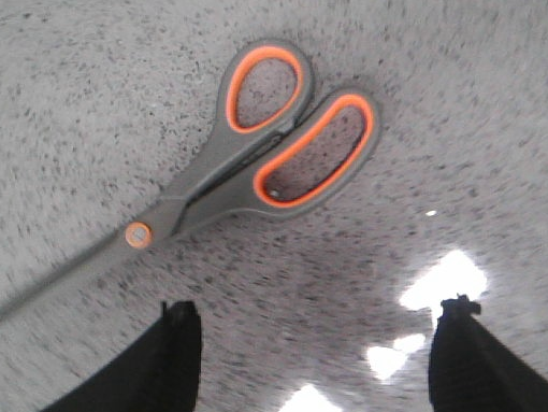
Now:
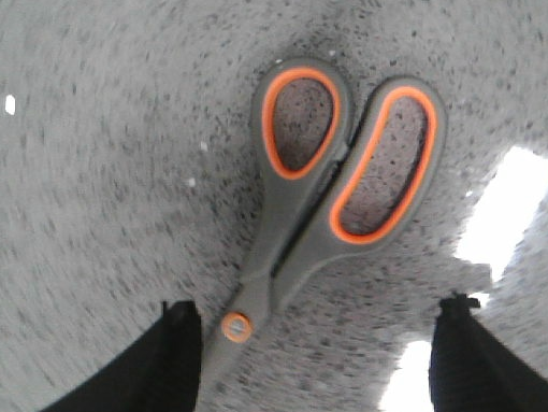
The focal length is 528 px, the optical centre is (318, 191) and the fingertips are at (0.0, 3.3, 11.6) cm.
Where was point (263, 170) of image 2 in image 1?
[218, 117]
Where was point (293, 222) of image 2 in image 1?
[223, 168]
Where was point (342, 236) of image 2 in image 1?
[260, 194]
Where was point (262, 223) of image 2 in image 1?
[198, 159]
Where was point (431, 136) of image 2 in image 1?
[362, 143]
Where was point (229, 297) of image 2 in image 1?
[143, 210]
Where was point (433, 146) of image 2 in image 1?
[361, 151]
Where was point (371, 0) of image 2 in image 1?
[357, 22]
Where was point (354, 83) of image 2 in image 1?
[319, 80]
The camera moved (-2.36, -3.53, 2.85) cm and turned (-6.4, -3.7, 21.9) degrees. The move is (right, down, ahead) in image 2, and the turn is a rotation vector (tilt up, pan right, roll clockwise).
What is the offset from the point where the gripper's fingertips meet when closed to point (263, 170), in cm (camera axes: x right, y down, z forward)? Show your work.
Match in image 1: (218, 117)
Lens distortion: small
Without the rotation = (218, 117) rotated by (6.4, 3.7, -21.9) degrees = (219, 95)
Disparity in y = 95 − 170 = -75 px
Pixels from centre = 95 − 191 = -96 px
Depth = (focal length × move down − pixels from centre × move ahead) ÷ disparity = (528 × (-3.53) − (-96) × 2.85) ÷ (-75) = (-1863.84 − (-273.6)) ÷ (-75) = -1590.24 ÷ (-75) = 21.2 cm
Right of the camera = (x − centre x) × depth ÷ focal length = (263 − 318) × 21.2 ÷ 528 = -2.2 cm
Down from the camera = (y − centre y) × depth ÷ focal length = (170 − 191) × 21.2 ÷ 528 = -0.8 cm
Offset = (right, down, depth) − fingertips = (-2.2, -0.8, 21.2) − (0.0, 3.3, 11.6) = (-2.2, -4.1, 9.6) cm
Between the fingers? no
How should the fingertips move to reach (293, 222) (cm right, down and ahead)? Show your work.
Match in image 1: (223, 168)
Lens distortion: small
Without the rotation = (223, 168) rotated by (6.4, 3.7, -21.9) degrees = (244, 141)
Disparity in y = 141 − 222 = -81 px
Pixels from centre = 141 − 191 = -50 px
Depth = (focal length × move down − pixels from centre × move ahead) ÷ disparity = (528 × (-3.53) − (-50) × 2.85) ÷ (-81) = (-1863.84 − (-142.5)) ÷ (-81) = -1721.34 ÷ (-81) = 21.3 cm
Right of the camera = (x − centre x) × depth ÷ focal length = (293 − 318) × 21.3 ÷ 528 = -1.0 cm
Down from the camera = (y − centre y) × depth ÷ focal length = (222 − 191) × 21.3 ÷ 528 = 1.3 cm
Offset = (right, down, depth) − fingertips = (-1.0, 1.3, 21.3) − (0.0, 3.3, 11.6) = (-1.0, -2.0, 9.7) cm
Between the fingers? no
